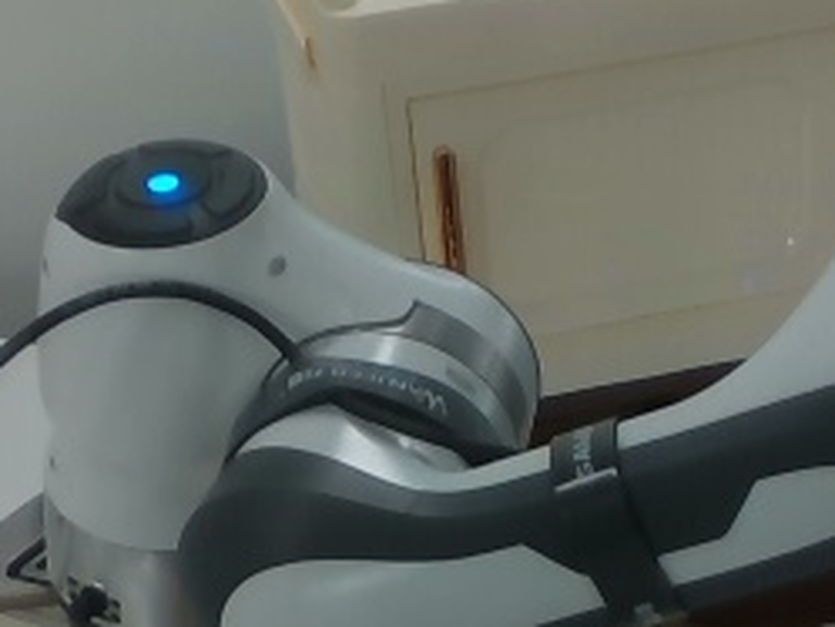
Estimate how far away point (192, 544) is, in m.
0.650
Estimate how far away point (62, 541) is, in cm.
76.4
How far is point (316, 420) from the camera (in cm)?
65.6
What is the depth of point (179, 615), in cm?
77.0
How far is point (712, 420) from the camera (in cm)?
59.9
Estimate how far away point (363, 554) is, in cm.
62.2
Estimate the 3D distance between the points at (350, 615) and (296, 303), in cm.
12.2
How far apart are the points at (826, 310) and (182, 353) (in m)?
0.217
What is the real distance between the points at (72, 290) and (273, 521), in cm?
11.8
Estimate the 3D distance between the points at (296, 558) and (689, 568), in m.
0.119
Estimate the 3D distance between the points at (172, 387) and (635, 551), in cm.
17.9
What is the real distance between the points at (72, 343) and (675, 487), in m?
0.221
